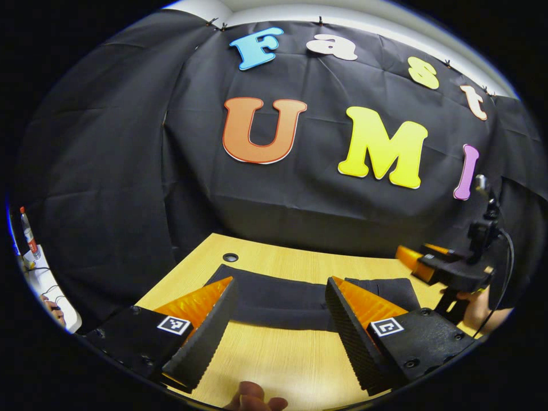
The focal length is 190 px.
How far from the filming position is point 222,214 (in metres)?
0.691

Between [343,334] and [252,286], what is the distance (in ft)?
1.347

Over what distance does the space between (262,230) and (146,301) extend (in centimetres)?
49.3

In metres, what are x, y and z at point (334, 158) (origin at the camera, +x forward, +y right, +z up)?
(0.569, 0.199, 0.181)

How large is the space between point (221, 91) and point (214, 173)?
38.4 centimetres

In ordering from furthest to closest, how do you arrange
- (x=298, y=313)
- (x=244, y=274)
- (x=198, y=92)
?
(x=198, y=92), (x=244, y=274), (x=298, y=313)

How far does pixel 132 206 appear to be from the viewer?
1.916ft

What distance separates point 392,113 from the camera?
48.9cm

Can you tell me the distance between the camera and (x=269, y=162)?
24.06 inches

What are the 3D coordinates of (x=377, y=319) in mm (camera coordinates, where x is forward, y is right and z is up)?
(69, 56, -71)

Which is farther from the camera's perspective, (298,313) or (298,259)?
(298,259)

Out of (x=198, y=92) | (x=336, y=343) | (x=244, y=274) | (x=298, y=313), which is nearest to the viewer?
(x=336, y=343)

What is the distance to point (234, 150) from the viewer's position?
619 millimetres

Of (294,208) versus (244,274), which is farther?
(294,208)

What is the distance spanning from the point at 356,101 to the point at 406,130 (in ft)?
0.739

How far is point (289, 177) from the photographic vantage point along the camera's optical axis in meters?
0.610

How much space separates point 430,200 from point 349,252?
427 mm

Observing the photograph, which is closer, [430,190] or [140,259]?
[430,190]

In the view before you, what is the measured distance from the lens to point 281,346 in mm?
265

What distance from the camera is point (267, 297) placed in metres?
0.413

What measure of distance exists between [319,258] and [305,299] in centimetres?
23.9

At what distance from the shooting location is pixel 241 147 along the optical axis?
0.613 metres

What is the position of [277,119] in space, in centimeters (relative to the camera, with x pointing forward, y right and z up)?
(57.2, 0.6, 34.0)
